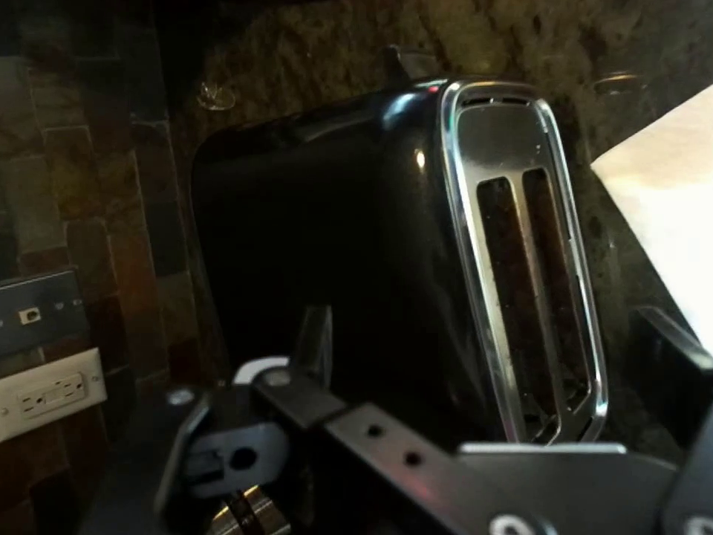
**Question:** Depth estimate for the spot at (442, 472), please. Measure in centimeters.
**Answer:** Around 8.0 centimeters.

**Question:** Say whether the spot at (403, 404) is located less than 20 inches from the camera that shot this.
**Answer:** Yes.

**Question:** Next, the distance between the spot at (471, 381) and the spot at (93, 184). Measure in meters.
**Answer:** Looks like 0.550 meters.

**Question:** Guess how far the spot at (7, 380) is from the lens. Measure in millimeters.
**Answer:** About 613 millimeters from the camera.

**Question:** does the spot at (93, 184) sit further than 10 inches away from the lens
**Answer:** Yes.

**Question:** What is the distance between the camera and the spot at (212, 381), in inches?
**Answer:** 32.1 inches or so.

